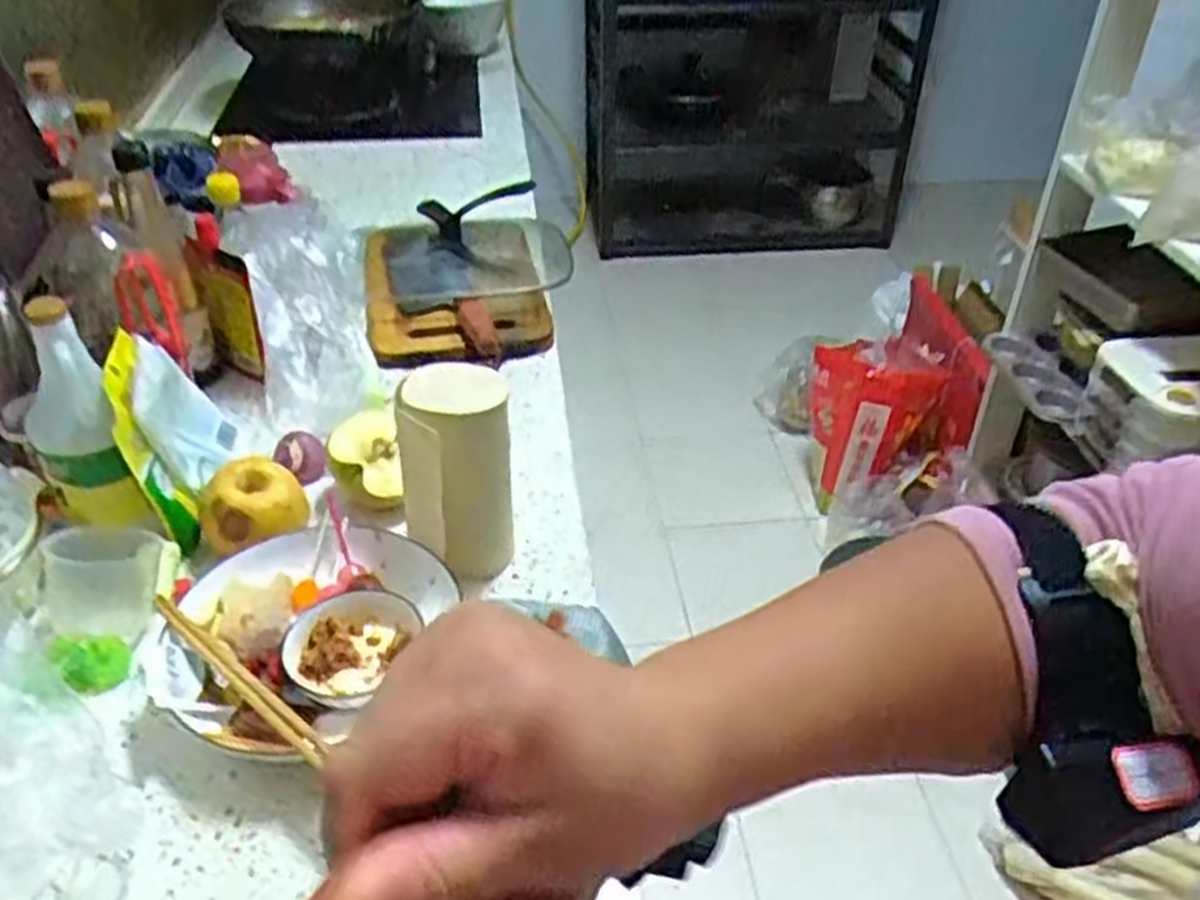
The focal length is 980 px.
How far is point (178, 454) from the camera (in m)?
0.807
